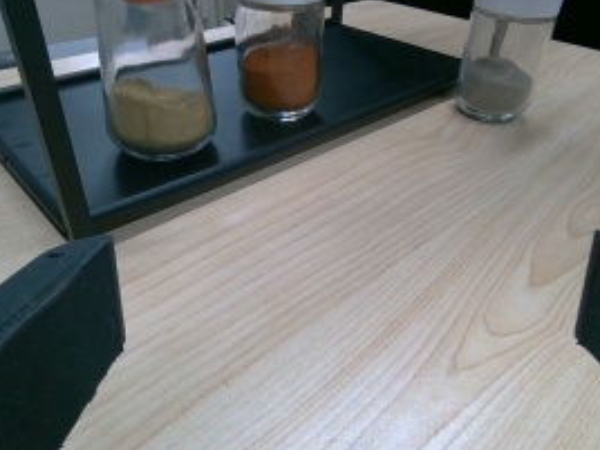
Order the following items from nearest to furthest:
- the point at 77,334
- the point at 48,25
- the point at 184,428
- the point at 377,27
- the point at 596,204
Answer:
1. the point at 77,334
2. the point at 184,428
3. the point at 596,204
4. the point at 377,27
5. the point at 48,25

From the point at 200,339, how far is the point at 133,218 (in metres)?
0.092

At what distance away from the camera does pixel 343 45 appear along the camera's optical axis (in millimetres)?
492

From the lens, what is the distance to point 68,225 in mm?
225

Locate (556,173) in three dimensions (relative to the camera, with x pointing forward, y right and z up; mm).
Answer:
(324, 171, 34)

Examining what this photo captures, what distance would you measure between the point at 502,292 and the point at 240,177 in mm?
162

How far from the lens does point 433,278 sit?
0.770ft

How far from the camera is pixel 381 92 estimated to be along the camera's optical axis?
0.394m

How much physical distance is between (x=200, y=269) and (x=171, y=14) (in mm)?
132

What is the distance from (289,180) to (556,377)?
0.177 meters

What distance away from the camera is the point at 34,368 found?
6.4cm

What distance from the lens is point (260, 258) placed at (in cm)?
24.2

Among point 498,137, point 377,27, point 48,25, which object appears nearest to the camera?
point 498,137

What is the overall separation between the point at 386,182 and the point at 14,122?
0.251 metres

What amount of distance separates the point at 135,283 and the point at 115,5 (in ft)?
0.456

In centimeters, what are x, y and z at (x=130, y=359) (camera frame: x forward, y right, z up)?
(19.0, -6.6, -5.3)

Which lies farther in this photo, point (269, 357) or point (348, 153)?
point (348, 153)

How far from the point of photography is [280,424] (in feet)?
0.559

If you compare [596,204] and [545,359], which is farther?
[596,204]

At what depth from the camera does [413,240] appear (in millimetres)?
258

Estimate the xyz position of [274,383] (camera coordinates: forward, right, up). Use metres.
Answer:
(0.184, -0.010, -0.060)

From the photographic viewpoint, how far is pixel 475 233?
0.870ft

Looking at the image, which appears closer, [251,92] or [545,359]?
[545,359]
